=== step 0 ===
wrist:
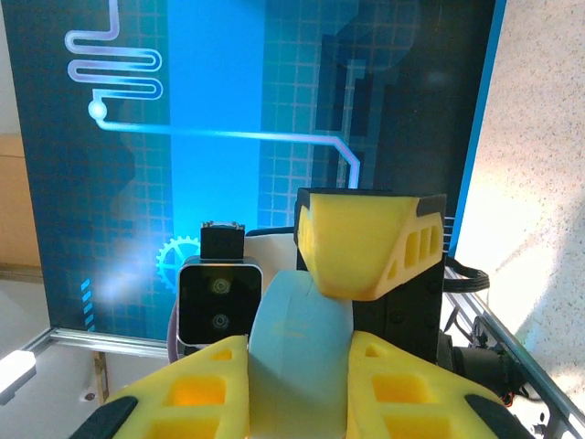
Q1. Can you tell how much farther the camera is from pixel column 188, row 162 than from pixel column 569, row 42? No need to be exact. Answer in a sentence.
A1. Taking pixel column 569, row 42 as the reference, pixel column 188, row 162 is farther away by 35 centimetres.

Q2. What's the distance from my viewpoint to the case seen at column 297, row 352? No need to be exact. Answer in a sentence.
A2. The camera sees the case seen at column 297, row 352 at a depth of 8 centimetres.

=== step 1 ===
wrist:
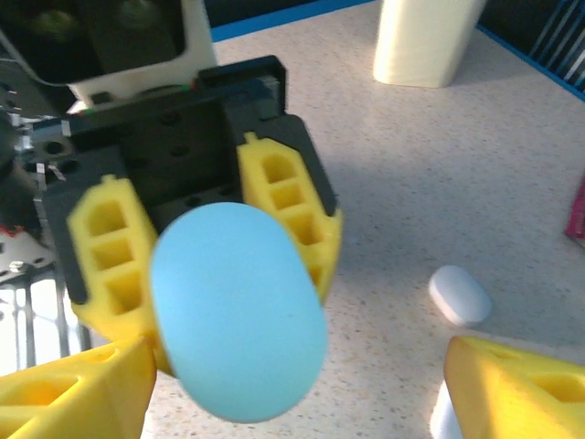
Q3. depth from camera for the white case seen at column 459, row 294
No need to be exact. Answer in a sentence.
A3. The z-distance from the camera to the white case seen at column 459, row 294 is 33 centimetres.

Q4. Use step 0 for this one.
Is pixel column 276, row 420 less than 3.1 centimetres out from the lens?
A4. Nope.

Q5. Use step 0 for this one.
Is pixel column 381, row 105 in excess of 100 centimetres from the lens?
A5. Nope.

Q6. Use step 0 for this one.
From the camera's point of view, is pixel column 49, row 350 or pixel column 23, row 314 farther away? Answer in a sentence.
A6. Out of pixel column 23, row 314 and pixel column 49, row 350, the one further from the camera is pixel column 23, row 314.

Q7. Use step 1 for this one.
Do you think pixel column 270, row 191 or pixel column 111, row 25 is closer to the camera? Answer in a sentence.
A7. Between pixel column 270, row 191 and pixel column 111, row 25, the one closer to the camera is pixel column 111, row 25.

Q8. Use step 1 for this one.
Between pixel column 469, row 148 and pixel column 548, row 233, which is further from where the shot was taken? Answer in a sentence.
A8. Between pixel column 548, row 233 and pixel column 469, row 148, the one lying at greater depth is pixel column 469, row 148.

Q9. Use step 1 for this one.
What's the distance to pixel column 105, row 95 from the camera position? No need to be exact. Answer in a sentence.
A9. Relative to the camera, pixel column 105, row 95 sits at a depth of 13 centimetres.

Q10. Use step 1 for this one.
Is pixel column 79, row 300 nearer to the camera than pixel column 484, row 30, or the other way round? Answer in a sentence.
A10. Of pixel column 484, row 30 and pixel column 79, row 300, the lower depth value goes to pixel column 79, row 300.

